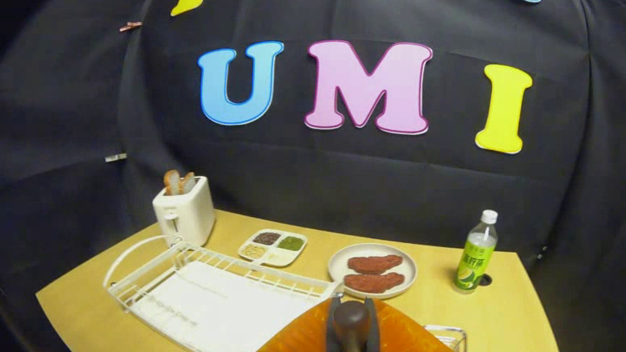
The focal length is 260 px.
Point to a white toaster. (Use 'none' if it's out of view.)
185,211

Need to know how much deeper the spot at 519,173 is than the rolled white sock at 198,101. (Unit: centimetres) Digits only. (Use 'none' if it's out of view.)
none

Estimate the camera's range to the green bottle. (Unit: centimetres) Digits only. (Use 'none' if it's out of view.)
39.8

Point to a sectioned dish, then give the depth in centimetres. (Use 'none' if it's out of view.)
272,246, 61.5 centimetres

